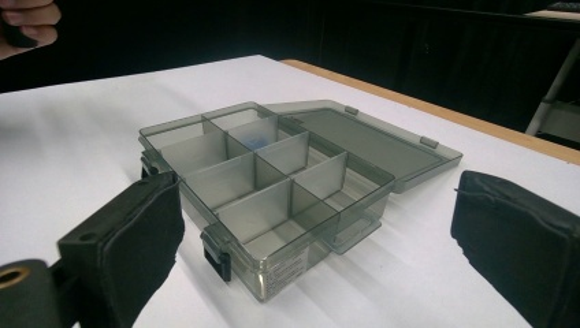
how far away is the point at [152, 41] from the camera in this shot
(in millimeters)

The camera is 784 mm from the point at [152, 41].

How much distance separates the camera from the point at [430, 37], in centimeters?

It's about 137.0 cm away.

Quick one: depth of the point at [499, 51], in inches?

Its depth is about 51.4 in.

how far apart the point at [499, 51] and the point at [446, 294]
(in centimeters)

That's roughly 150.7 cm.

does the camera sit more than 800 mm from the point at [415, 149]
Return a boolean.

false

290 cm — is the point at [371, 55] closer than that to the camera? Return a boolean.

true

